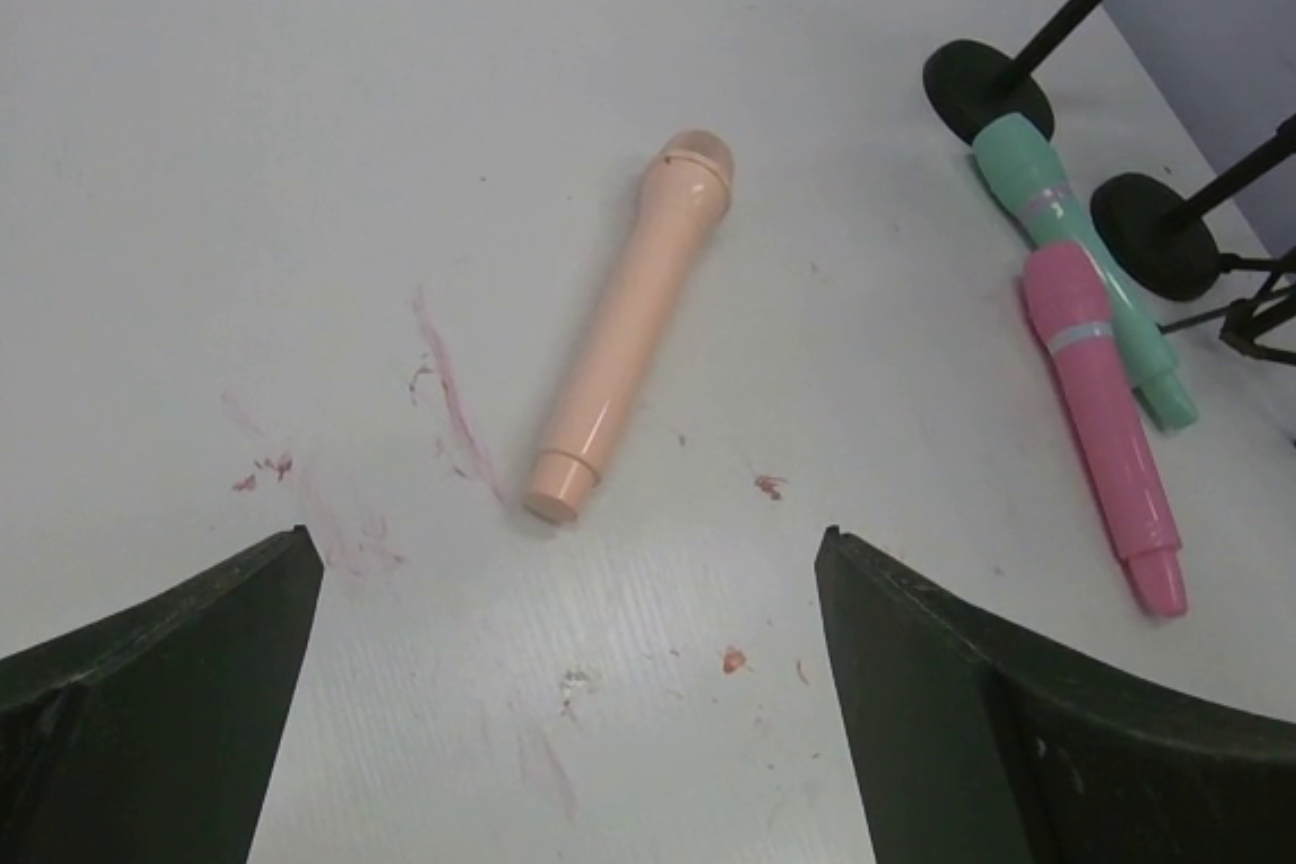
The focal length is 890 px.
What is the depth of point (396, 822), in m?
0.319
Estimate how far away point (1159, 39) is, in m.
0.804
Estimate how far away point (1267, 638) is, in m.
0.522
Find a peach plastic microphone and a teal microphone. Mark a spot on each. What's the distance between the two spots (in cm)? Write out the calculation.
Peach plastic microphone: pixel (690, 175), depth ~ 45.4 cm
Teal microphone: pixel (1021, 168), depth ~ 58.6 cm
Gap across the image ~ 23.8 cm
Depth gap = 58.6 - 45.4 = 13.2 cm
Total distance = sqrt(gap across the image**2 + depth gap**2) = sqrt(23.8**2 + 13.2**2) = 27.2 cm
